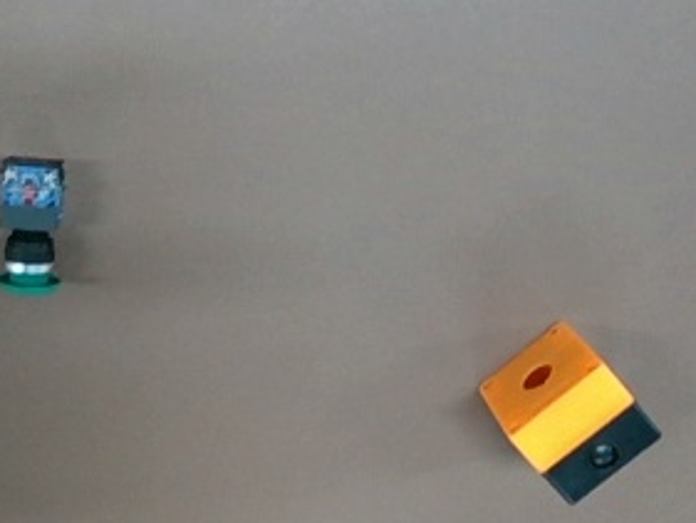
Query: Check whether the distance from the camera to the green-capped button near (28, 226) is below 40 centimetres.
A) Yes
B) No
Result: B
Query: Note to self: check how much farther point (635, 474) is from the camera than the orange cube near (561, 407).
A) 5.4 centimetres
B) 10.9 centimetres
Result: B
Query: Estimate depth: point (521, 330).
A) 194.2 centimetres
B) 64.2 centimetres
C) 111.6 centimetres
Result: B
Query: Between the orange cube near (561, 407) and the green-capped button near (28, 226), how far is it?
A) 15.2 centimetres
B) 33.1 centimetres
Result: B
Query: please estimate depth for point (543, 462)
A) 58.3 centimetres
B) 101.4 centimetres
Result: A
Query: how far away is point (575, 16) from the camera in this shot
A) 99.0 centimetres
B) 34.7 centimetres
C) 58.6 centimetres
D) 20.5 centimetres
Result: C
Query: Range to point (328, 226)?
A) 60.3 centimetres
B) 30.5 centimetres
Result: A
